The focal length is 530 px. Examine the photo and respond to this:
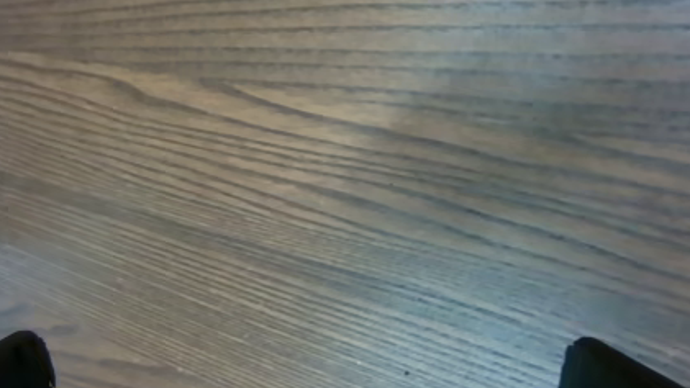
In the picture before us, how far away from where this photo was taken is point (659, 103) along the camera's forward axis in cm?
16.8

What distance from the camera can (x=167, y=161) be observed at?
25.3cm

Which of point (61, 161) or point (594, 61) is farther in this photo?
point (61, 161)

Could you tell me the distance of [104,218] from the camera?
28.2 cm

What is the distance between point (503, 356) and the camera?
0.212 metres

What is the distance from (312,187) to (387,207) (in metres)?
0.034

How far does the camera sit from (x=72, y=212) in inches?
11.46

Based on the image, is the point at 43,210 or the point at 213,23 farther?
the point at 43,210

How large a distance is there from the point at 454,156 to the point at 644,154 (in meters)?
0.061

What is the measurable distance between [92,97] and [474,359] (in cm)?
21.7

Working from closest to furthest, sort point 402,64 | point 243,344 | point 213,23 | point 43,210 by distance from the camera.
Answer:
1. point 402,64
2. point 213,23
3. point 243,344
4. point 43,210

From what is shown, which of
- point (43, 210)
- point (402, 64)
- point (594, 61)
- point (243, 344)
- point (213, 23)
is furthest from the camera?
point (43, 210)

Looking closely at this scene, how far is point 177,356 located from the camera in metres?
0.288

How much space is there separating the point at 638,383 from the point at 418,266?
0.138m

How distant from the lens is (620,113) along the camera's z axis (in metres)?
0.173

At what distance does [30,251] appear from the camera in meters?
0.317

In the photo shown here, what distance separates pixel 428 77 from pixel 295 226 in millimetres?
87

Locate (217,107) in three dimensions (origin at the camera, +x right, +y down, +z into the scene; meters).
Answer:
(-0.057, -0.039, 0.233)

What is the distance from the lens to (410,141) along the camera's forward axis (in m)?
0.203

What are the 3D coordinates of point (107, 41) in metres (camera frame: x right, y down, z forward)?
(-0.115, -0.074, 0.248)

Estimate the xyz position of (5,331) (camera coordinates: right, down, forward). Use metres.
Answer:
(-0.231, 0.094, 0.352)

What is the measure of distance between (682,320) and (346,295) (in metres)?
0.122

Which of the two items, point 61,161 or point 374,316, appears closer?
point 374,316
